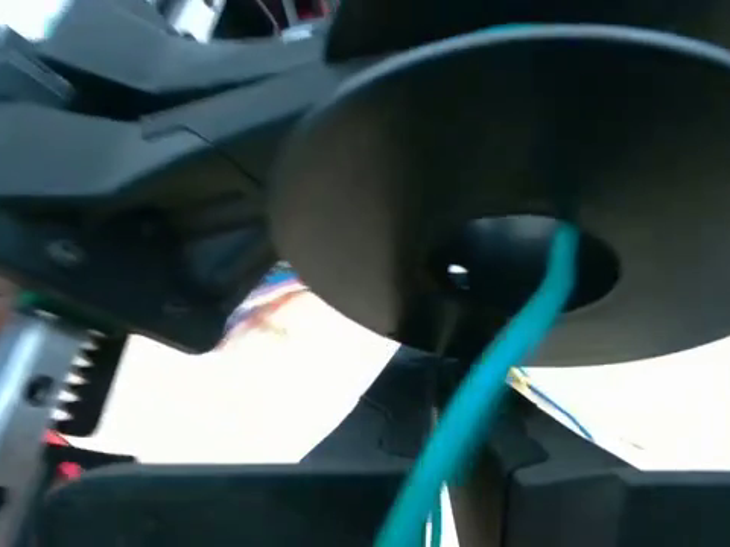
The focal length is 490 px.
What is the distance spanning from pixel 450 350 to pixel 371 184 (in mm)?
45

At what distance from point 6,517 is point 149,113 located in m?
0.080

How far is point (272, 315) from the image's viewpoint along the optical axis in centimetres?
46.9

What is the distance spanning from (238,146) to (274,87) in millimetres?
12

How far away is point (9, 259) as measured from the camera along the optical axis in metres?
0.083

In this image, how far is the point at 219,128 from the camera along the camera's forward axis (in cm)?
8.4

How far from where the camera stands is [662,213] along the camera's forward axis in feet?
0.181

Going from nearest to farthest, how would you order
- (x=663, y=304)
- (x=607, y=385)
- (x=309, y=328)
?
(x=663, y=304), (x=607, y=385), (x=309, y=328)

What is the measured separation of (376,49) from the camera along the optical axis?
0.077 m

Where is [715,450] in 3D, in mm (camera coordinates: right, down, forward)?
(182, 92, 245)

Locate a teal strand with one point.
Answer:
(429,471)

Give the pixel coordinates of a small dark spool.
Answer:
(552, 181)

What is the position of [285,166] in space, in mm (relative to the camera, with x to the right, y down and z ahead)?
(-10, -14, 64)

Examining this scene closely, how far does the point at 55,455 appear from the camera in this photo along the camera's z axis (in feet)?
0.322

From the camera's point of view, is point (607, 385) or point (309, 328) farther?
point (309, 328)

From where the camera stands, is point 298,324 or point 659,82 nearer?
point 659,82

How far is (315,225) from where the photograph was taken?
0.069 metres

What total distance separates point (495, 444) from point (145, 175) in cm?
7.1

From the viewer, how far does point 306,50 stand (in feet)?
0.285
